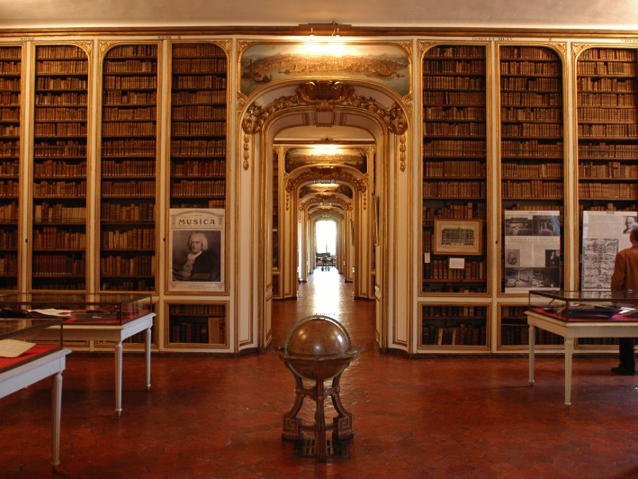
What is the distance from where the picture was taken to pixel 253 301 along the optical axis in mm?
7558

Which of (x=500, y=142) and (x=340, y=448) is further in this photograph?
(x=500, y=142)

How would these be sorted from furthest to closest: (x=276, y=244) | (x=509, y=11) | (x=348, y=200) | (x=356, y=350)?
(x=348, y=200), (x=276, y=244), (x=509, y=11), (x=356, y=350)

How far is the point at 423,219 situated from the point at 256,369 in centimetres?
308

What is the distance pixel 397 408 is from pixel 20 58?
693 centimetres

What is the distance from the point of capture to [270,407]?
501 centimetres

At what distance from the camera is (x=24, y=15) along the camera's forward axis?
706 centimetres

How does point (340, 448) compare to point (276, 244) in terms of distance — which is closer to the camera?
point (340, 448)

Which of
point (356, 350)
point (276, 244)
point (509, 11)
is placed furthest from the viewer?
point (276, 244)

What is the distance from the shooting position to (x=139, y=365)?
6.78 metres

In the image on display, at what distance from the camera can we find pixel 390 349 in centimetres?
756

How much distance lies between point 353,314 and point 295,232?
15.8 ft

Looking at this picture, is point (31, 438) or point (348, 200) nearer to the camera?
point (31, 438)

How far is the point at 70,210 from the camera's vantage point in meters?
7.41

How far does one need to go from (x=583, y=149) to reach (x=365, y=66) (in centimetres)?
327

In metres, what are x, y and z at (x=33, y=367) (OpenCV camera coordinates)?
(-1.73, 0.78, 3.19)

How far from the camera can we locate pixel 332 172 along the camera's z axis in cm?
1551

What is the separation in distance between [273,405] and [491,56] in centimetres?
554

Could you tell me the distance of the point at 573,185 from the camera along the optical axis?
7.32m

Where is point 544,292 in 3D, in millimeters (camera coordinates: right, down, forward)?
(2311, 539, 5400)

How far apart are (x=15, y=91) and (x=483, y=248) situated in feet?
22.8

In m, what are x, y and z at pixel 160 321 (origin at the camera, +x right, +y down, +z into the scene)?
(-2.20, 1.14, 7.32)

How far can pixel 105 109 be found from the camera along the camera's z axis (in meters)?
7.47
